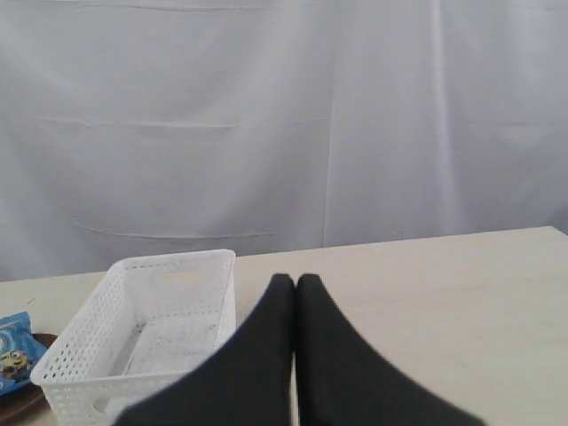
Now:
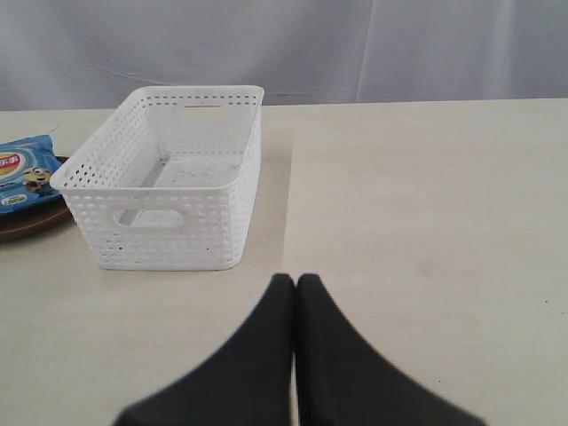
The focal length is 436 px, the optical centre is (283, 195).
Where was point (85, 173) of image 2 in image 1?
[64, 359]
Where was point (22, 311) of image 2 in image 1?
out of view
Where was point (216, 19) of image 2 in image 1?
[189, 177]
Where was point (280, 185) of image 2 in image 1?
hidden
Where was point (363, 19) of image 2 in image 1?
[321, 168]
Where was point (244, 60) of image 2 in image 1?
[216, 210]
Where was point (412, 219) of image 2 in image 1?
hidden
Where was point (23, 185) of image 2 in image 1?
[0, 371]
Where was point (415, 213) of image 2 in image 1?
hidden
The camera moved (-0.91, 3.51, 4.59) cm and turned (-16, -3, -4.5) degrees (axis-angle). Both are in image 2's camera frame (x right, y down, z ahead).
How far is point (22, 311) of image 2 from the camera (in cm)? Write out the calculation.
Match in image 1: out of view, so can't triangulate
Depth ≈ 35.6 cm
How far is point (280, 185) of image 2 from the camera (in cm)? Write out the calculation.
Match in image 1: hidden, so can't triangulate
Depth ≈ 49.2 cm
